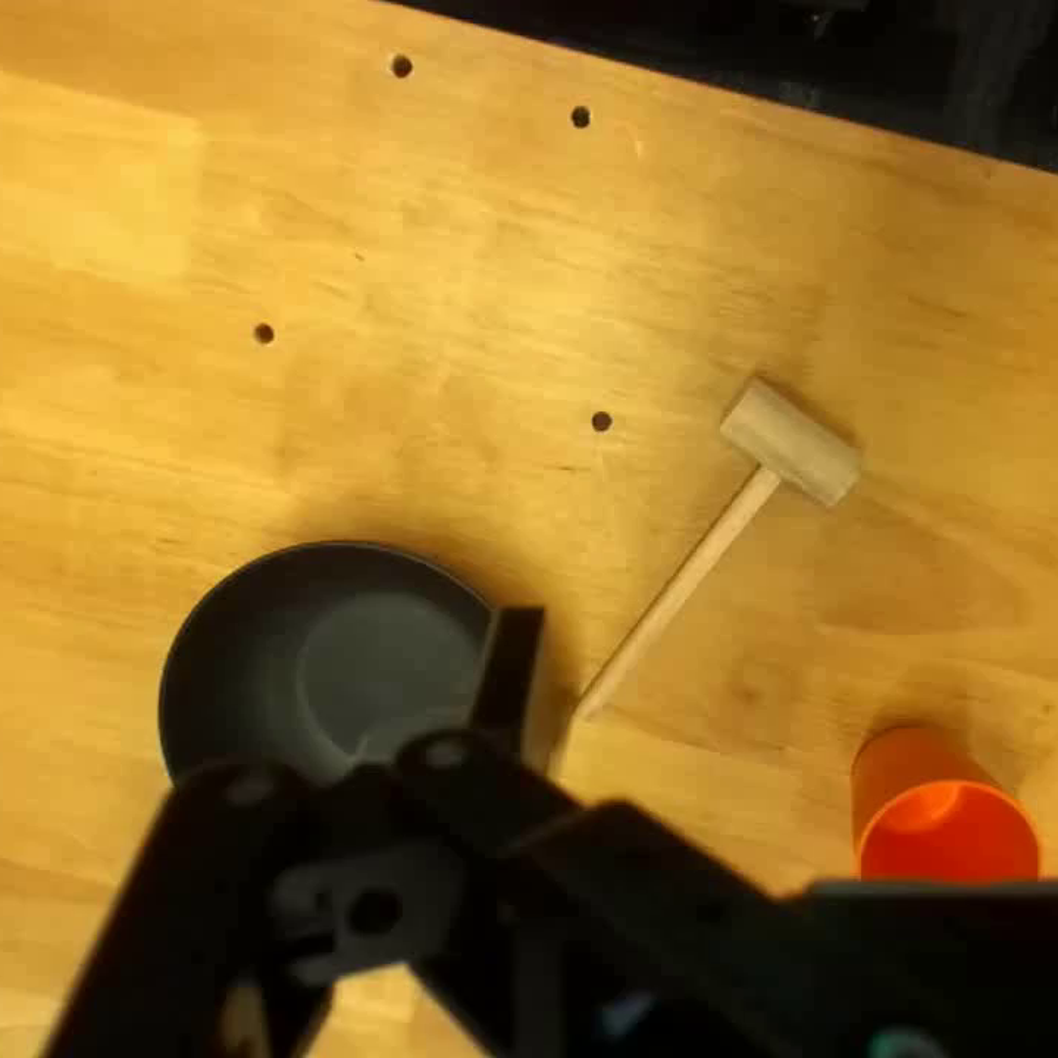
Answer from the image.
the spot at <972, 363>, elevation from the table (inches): 0.0
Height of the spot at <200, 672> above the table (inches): 2.0
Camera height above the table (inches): 19.5
